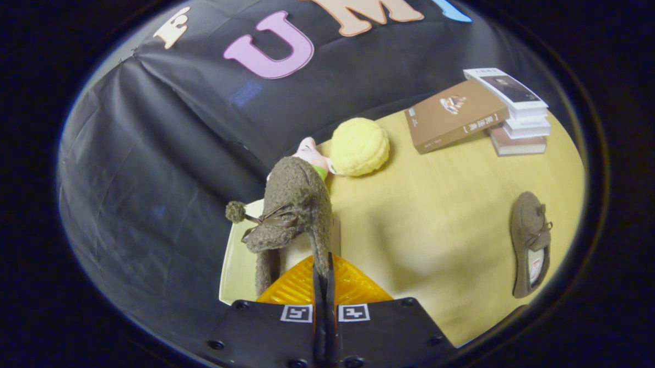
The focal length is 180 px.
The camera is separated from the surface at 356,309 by 6.4 cm.
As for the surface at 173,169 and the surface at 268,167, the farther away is the surface at 268,167.
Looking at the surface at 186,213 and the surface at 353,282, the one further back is the surface at 186,213.
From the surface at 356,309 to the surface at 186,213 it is 78.4 cm.
